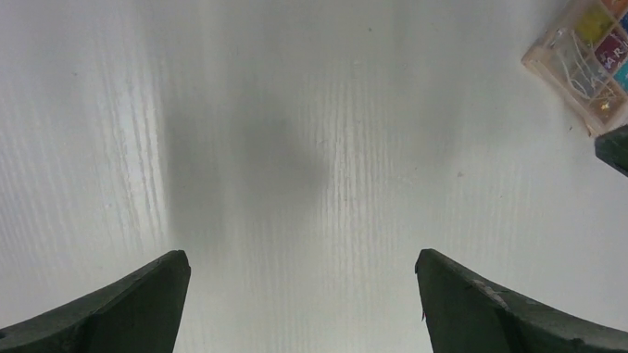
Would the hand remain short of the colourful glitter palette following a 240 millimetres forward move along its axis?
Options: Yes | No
No
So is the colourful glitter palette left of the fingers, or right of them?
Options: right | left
right
